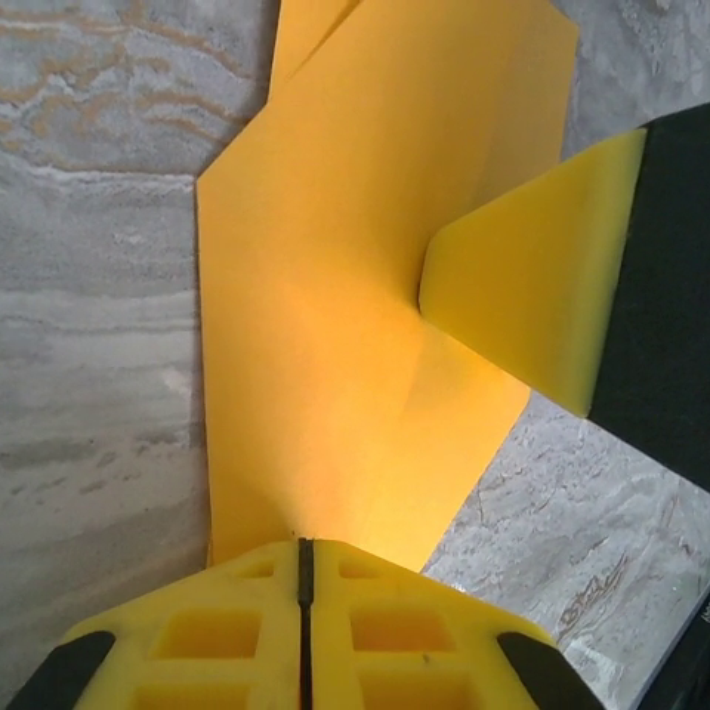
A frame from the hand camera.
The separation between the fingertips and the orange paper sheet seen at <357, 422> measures 1 in.
